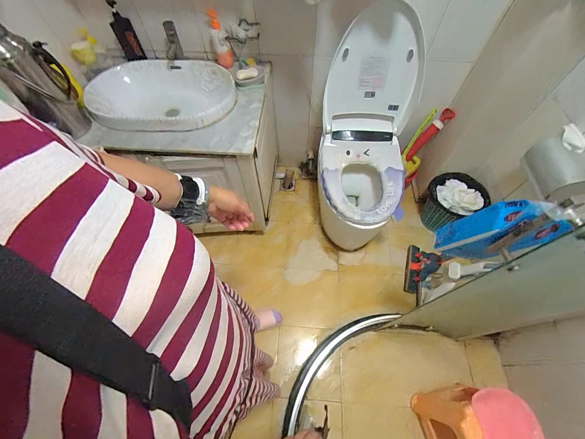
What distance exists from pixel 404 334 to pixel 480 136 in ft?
3.58

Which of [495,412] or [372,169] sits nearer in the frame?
[495,412]

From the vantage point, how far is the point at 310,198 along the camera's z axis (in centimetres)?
165.3

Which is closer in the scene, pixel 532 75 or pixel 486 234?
pixel 486 234

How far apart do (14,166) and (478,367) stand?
1583 millimetres

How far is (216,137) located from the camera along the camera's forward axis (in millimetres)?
961

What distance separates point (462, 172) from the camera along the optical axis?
4.846 feet

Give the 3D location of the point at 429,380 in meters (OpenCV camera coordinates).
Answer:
(0.625, 0.736, 1.189)

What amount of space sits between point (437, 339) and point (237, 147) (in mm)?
1296

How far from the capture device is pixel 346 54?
108.6 centimetres

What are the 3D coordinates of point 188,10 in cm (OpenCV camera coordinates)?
(-43.6, -87.9, 109.6)

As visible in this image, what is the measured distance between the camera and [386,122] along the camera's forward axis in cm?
130.2

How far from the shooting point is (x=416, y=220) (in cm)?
158.8

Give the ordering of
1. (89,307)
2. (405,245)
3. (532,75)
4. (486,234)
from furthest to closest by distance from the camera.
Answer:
1. (405,245)
2. (532,75)
3. (486,234)
4. (89,307)

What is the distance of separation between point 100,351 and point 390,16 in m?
1.23

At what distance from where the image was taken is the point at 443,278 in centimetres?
129.4

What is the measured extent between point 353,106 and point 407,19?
39.8 centimetres

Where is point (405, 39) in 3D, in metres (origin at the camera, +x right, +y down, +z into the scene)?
(0.434, -0.694, 1.005)

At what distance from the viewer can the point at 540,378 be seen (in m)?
1.04

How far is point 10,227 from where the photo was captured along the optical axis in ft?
0.56

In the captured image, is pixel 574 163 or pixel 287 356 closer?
pixel 574 163

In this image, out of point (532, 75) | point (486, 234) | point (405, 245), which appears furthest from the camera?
point (405, 245)

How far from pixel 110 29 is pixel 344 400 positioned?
1936 millimetres
